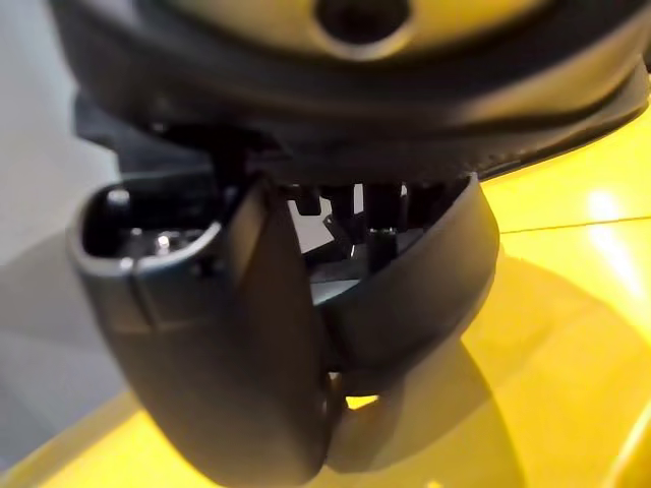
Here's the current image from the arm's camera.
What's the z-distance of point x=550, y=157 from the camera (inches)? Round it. 10 in
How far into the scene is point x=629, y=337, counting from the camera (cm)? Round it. 9 cm
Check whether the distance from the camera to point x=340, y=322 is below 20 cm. Yep
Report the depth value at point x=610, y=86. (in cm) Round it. 5 cm
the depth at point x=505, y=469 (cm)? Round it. 9 cm
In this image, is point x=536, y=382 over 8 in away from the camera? Nope
